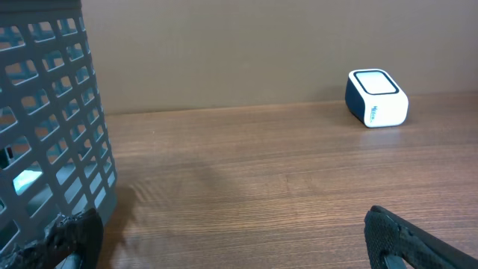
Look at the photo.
Q: left shift needed to align gripper with the plastic basket near <35, 126>?
A: yes
Q: Let me know the depth of the plastic basket near <35, 126>. Give it in meters. No need to be exact. Digits only.
A: 0.18
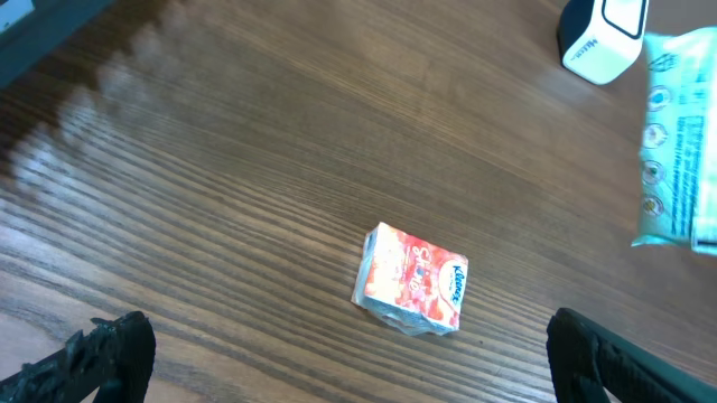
Q: left shift needed to align gripper with the light-teal packet near <678, 151>?
A: no
Q: Let me know the depth of the light-teal packet near <678, 151>. Give it in meters. No need to be exact. Digits only.
A: 0.18
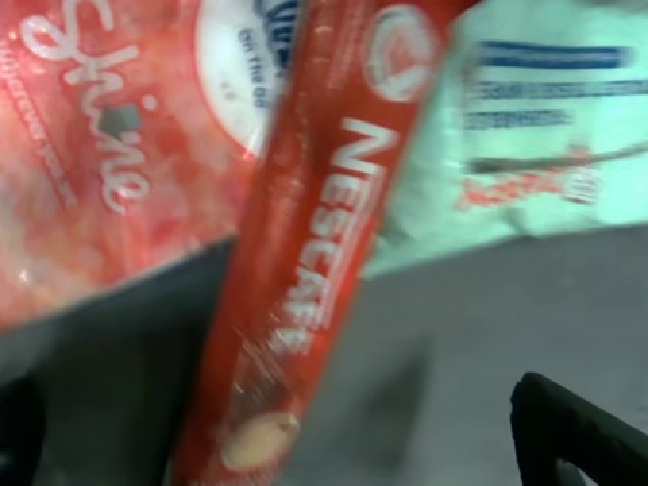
Q: left shift needed to align gripper with the pale green pack near <573, 99>?
A: no
Q: Let me know the depth of the pale green pack near <573, 99>. Give it in meters. No need to be exact. Digits only.
A: 0.10
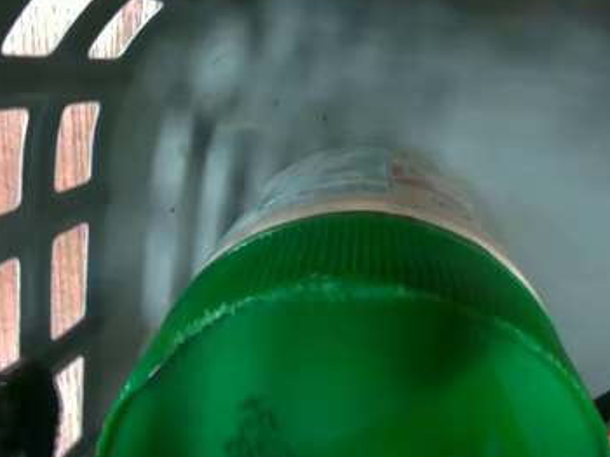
Q: Let me know the depth of the green-lidded jar near <352, 372>. Give it in meters. No need to be exact. Digits only.
A: 0.07
